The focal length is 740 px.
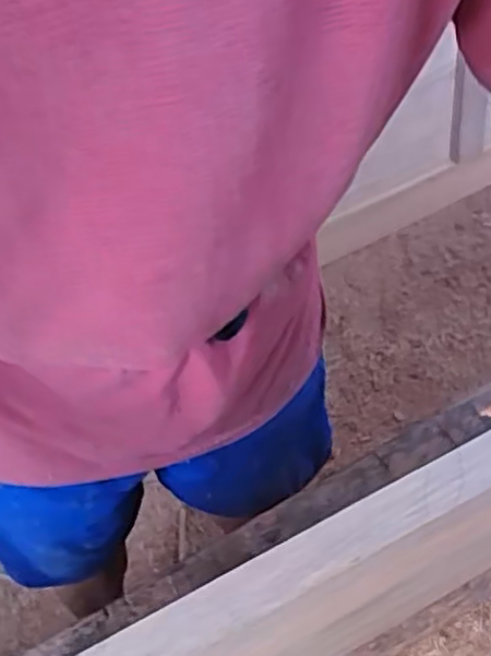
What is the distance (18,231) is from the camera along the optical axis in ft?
1.097

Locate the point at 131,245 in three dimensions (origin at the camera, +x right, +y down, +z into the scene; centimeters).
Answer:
(-4.8, -3.3, 34.7)

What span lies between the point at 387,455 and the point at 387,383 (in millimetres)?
830

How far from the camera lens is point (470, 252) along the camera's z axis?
1755 millimetres

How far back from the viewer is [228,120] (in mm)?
308

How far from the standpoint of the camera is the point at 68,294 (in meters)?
0.375

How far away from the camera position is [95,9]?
263 millimetres

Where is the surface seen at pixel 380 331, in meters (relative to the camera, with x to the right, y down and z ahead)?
(0.290, 0.014, 1.605)

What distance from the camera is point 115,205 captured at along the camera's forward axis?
12.90 inches

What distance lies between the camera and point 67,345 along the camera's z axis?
1.366ft

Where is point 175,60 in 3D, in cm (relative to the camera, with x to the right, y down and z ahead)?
(-2.2, -8.6, 28.3)

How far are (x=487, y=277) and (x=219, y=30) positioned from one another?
1541mm

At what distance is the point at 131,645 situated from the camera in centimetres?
42.3

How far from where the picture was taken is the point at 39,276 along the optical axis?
36.2 centimetres
